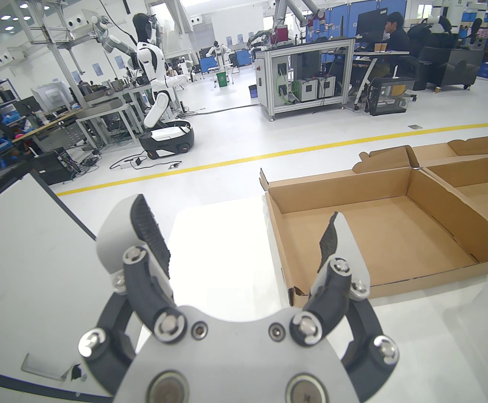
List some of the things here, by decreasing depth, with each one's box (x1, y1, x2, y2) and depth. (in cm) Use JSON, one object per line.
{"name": "blue partition panel", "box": [200, 57, 217, 73], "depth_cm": 589.6}
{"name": "blue partition panel", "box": [235, 49, 252, 66], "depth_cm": 582.8}
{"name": "white humanoid robot", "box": [178, 56, 194, 82], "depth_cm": 580.0}
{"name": "green trash bin", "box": [216, 72, 227, 87], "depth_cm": 576.4}
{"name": "white humanoid robot", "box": [206, 40, 231, 67], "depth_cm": 573.3}
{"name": "blue trash bin", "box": [249, 85, 258, 98], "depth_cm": 413.9}
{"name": "blue partition panel", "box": [326, 4, 348, 38], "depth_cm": 236.8}
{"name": "black computer tower", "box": [29, 147, 75, 185], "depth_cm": 236.7}
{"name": "white humanoid robot", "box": [133, 13, 194, 159], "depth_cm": 233.6}
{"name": "black computer tower", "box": [365, 77, 414, 116], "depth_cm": 228.4}
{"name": "metal frame workbench", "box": [256, 38, 355, 121], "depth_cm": 225.7}
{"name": "black computer monitor", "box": [356, 8, 388, 43], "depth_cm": 205.7}
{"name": "open cardboard box", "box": [260, 167, 488, 306], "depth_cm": 31.9}

